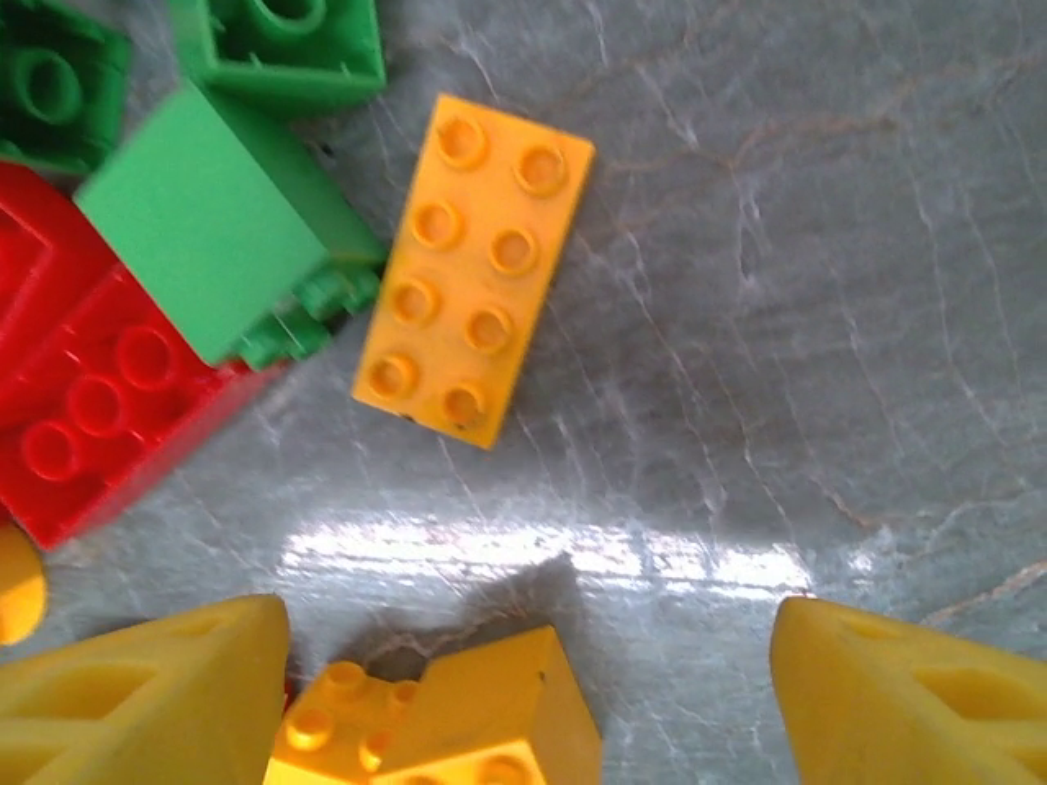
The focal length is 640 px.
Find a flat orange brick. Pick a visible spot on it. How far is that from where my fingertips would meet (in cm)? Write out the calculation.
Where the fingertips would meet: at (532, 627), depth ≈ 9.3 cm
Flat orange brick: at (475, 270), depth ≈ 12.6 cm
Forward = object depth − fingertip depth = 12.6 − 9.3 = 3.3 cm
Right of the fingertips ≈ -1.1 cm
Down from the fingertips ≈ -5.8 cm
Straight-line distance = √(forward² + right² + down²) = √(3.3² + (-1.1)² + (-5.8)²) = 6.8 cm
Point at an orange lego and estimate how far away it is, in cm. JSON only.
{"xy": [458, 728], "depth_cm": 11.9}
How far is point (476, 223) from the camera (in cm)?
12.4
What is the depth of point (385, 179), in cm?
13.6
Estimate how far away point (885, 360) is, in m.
0.126
